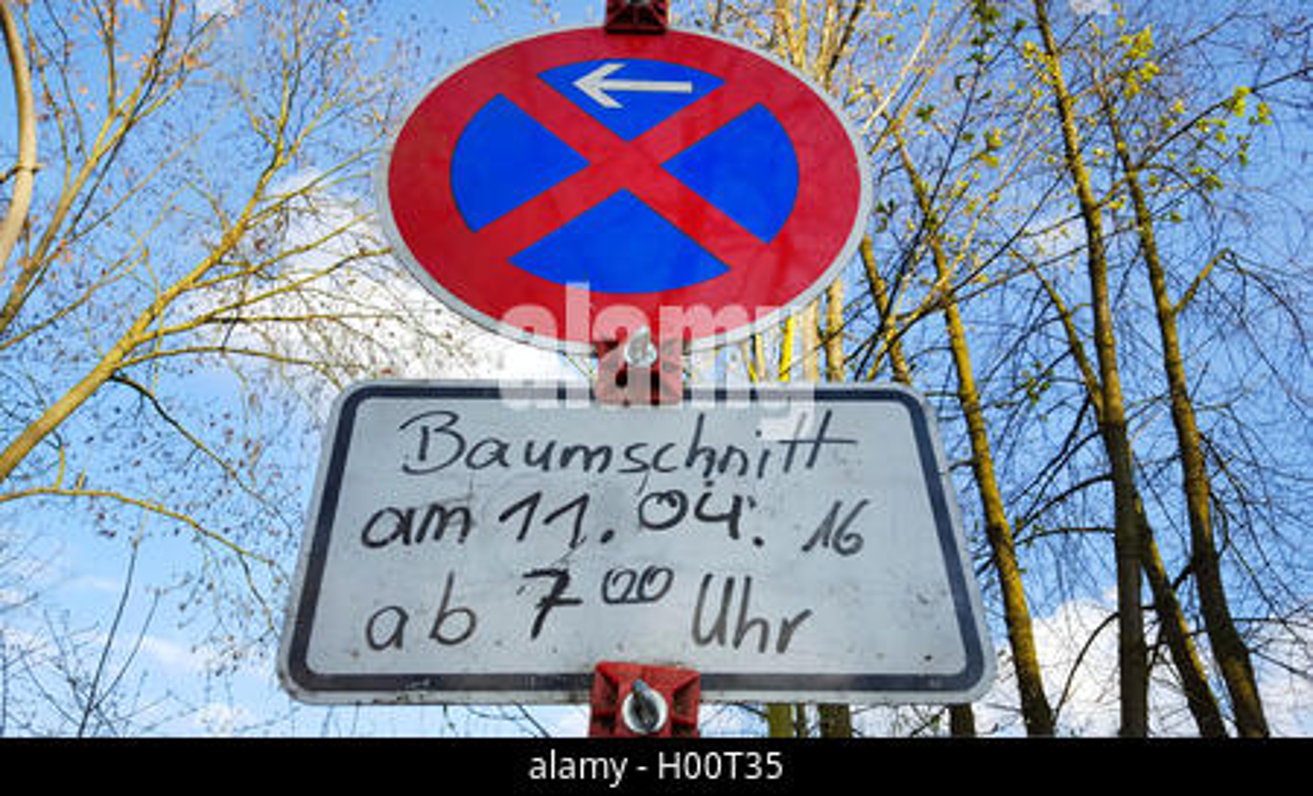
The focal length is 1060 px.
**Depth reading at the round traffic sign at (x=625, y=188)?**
91.0 centimeters

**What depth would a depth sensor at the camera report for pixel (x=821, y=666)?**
68.9 centimeters

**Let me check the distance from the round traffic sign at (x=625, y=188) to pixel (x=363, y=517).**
36.0 centimeters

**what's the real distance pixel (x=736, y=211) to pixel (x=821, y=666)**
40.6 centimeters

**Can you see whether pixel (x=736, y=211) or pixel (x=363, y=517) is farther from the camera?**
Pixel (x=736, y=211)

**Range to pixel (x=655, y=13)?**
100.4 centimeters

